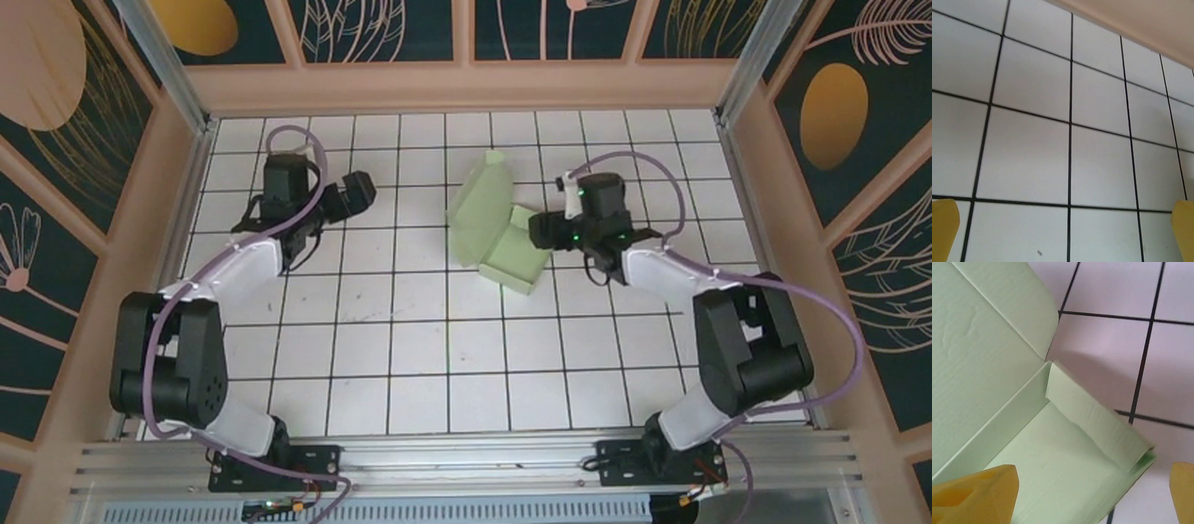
If we only count the gripper's forward direction, how far is the paper box near (979, 371) from the fingertips?
Answer:
Approx. 72 mm
left/right + up/down from the gripper axis to the paper box near (979, 371)
Answer:
78 mm to the left / 21 mm up
